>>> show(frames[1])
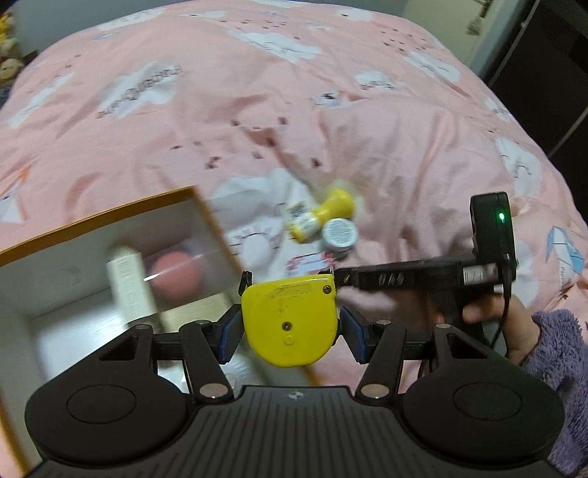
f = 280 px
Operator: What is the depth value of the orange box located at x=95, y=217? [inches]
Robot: Approximately 6 in
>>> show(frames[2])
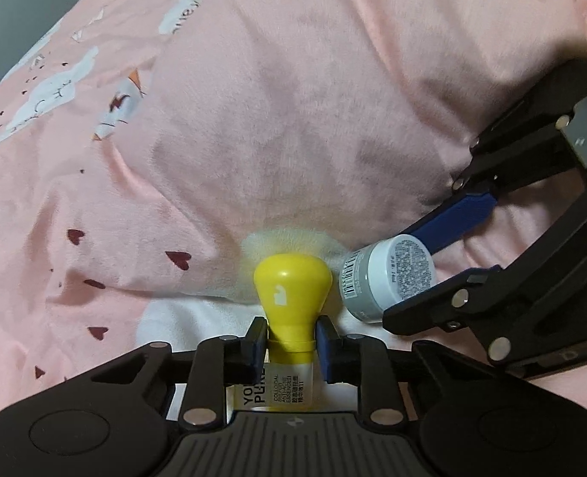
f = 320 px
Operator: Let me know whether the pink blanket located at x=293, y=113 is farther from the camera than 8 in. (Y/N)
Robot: N
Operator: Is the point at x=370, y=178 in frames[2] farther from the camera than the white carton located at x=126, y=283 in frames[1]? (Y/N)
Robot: N
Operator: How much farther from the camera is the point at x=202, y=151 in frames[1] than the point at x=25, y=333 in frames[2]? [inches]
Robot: 5 in
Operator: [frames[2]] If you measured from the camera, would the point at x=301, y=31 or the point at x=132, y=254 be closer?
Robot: The point at x=301, y=31
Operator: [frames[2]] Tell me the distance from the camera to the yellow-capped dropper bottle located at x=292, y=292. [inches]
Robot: Approximately 5 in
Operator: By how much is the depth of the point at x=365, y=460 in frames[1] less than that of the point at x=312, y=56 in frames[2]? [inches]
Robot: 3 in
